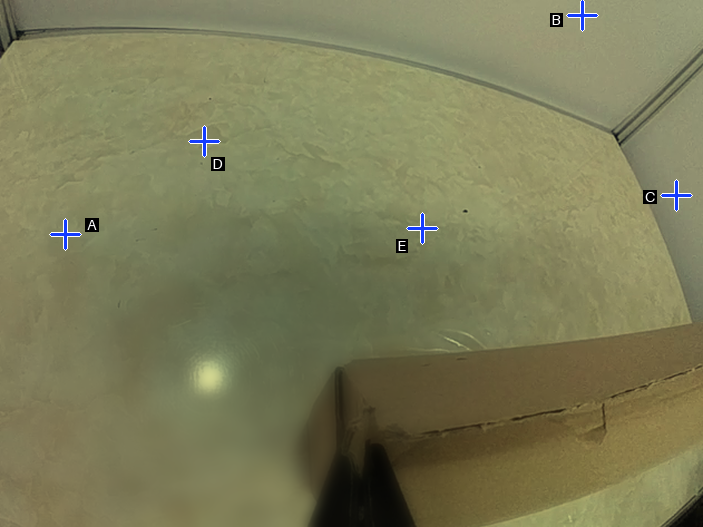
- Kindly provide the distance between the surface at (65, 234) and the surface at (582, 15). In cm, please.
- 74.8 cm
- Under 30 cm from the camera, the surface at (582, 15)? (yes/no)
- no
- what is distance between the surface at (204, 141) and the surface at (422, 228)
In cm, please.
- 23.9 cm
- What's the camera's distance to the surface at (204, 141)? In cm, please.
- 36.4 cm
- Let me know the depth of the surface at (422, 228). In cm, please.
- 39.8 cm
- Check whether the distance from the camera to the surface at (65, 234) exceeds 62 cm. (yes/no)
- no
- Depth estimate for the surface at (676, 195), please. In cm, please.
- 61.1 cm
